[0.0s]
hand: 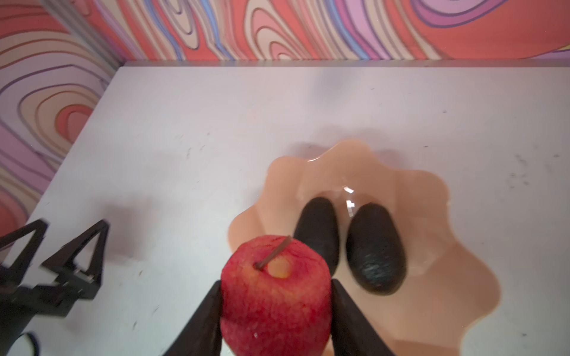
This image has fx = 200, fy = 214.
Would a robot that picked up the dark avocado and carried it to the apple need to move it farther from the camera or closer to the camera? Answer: closer
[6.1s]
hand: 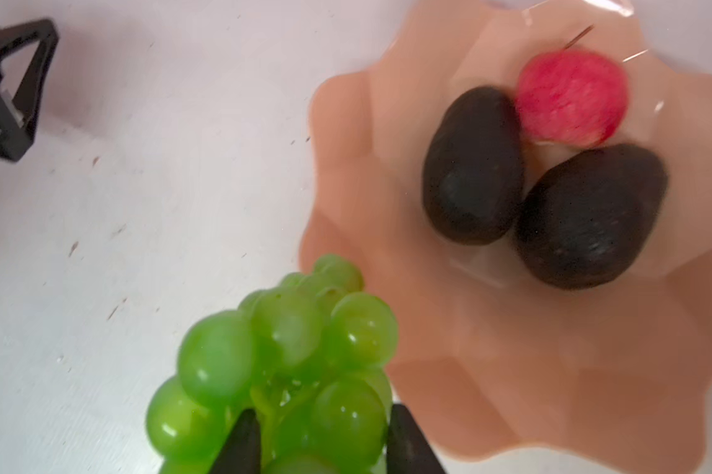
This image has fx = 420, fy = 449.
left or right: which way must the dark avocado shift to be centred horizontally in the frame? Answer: left
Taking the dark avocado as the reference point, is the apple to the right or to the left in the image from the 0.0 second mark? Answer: left
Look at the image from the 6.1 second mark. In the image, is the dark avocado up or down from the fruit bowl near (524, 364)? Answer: up
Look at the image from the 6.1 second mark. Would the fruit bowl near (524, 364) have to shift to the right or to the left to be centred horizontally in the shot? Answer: left
